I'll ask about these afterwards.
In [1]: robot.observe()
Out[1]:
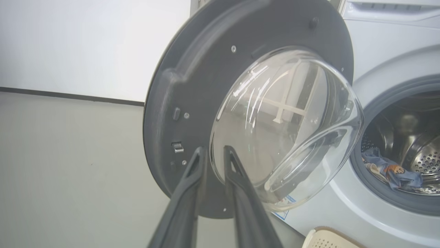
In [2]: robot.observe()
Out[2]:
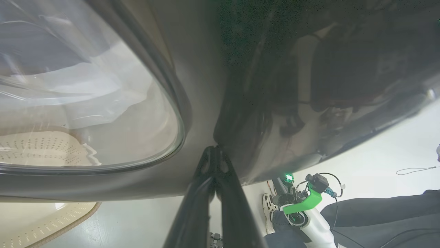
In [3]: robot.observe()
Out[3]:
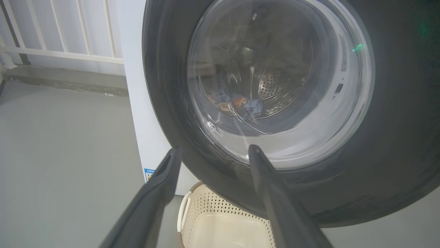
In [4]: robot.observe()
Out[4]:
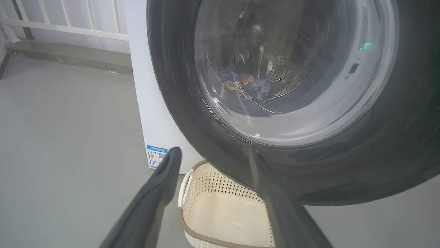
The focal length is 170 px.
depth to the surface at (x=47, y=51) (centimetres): 99.6
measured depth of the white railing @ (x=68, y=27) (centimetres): 96.0
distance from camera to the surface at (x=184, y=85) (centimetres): 34.4
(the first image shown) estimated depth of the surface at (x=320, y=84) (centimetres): 25.1
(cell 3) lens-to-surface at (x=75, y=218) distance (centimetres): 46.3
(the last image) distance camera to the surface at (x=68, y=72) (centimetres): 98.5
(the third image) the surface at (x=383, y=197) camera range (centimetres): 22.2
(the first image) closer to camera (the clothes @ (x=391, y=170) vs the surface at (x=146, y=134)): surface at (x=146, y=134)
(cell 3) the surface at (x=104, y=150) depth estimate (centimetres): 70.2
